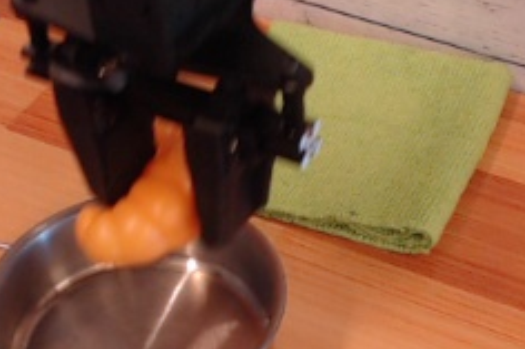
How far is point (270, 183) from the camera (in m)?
0.41
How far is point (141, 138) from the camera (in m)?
0.43
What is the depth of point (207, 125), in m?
0.38
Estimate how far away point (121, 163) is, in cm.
42.9
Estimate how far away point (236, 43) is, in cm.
37.7
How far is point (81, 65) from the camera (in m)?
0.40
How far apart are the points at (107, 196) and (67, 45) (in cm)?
5.1
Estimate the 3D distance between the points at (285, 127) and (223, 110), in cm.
1.8
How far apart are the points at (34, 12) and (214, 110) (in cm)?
6.6
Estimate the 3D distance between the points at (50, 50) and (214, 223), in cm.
7.5
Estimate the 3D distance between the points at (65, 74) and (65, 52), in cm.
1.0
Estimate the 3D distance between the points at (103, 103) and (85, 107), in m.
0.008
